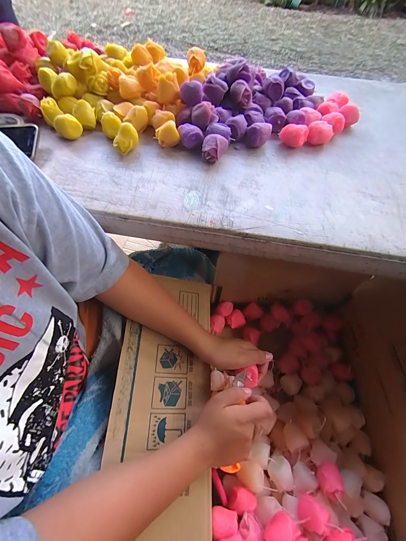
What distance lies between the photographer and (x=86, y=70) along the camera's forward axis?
422 mm

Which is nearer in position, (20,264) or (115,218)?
(20,264)

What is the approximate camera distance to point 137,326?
408 millimetres

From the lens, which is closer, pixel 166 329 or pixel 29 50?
pixel 166 329

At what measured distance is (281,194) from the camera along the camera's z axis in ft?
1.17

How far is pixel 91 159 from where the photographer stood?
390 mm

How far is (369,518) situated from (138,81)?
0.86 m

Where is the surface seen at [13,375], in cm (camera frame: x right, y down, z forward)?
(-18.8, 10.4, 23.2)

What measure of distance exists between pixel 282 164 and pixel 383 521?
0.61 metres

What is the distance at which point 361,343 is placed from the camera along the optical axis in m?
0.47

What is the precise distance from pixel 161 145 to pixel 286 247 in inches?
10.57

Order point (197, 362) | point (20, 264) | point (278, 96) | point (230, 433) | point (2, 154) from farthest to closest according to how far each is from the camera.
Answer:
1. point (278, 96)
2. point (197, 362)
3. point (230, 433)
4. point (20, 264)
5. point (2, 154)

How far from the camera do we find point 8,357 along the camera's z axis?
22.2cm

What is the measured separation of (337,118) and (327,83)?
30.9cm

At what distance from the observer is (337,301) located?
20.24 inches

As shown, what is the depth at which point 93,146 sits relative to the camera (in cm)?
41.1

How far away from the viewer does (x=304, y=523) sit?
0.34 m

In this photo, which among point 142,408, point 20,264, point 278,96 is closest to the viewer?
point 20,264

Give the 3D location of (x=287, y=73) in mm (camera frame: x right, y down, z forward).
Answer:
(168, -393, 466)

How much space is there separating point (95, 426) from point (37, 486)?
0.08m

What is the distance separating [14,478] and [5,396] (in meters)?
0.09

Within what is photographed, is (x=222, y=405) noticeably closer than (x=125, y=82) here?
Yes

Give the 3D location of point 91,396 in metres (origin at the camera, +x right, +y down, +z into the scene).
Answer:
(-0.181, 0.204, 0.380)
